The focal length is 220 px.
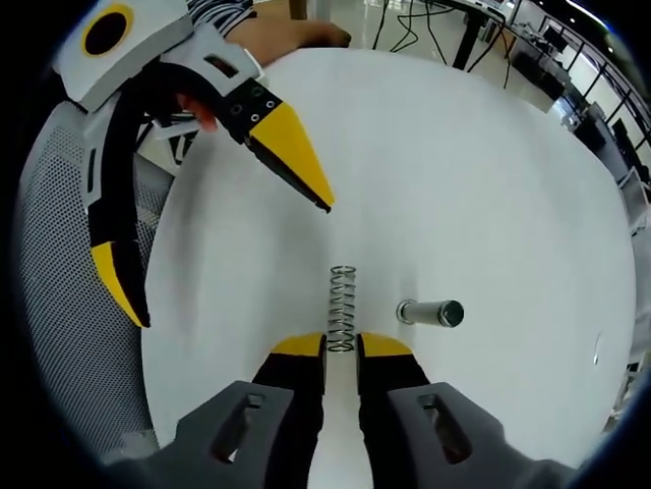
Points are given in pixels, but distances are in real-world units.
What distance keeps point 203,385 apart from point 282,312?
90mm

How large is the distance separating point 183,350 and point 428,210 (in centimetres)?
21.7

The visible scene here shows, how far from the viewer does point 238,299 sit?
0.133 metres

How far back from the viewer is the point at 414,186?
0.158 metres

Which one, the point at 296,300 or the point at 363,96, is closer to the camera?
the point at 296,300

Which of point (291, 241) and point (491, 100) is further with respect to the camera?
point (491, 100)

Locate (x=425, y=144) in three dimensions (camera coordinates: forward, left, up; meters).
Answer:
(0.173, -0.086, 0.090)

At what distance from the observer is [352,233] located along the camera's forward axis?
0.480 ft

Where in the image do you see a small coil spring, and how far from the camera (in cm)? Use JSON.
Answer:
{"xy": [342, 295], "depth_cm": 12.9}

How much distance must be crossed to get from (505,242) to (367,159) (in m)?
0.139

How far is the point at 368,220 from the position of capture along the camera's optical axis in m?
0.149

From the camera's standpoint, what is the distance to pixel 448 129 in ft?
0.596

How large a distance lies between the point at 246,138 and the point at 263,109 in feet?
0.047

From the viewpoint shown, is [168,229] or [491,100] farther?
[491,100]

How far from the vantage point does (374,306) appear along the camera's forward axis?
0.428ft

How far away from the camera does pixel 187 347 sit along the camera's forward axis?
0.120 meters

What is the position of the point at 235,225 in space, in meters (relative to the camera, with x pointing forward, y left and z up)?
(0.150, 0.074, 0.012)

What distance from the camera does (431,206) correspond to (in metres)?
0.152
